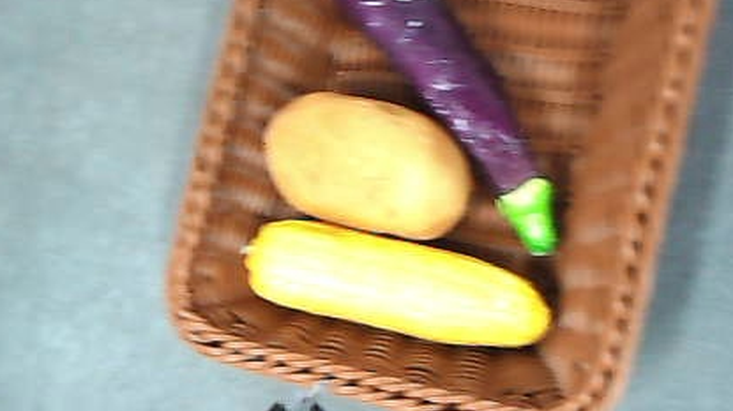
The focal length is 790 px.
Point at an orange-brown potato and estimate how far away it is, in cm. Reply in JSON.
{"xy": [366, 164], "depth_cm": 32.0}
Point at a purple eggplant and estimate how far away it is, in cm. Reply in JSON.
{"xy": [431, 48], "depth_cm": 33.5}
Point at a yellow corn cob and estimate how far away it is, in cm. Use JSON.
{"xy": [398, 286], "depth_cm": 33.2}
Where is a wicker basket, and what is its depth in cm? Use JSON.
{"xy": [645, 112], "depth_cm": 30.4}
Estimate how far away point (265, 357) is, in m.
0.329
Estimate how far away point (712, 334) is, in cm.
34.3
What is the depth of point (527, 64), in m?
0.370
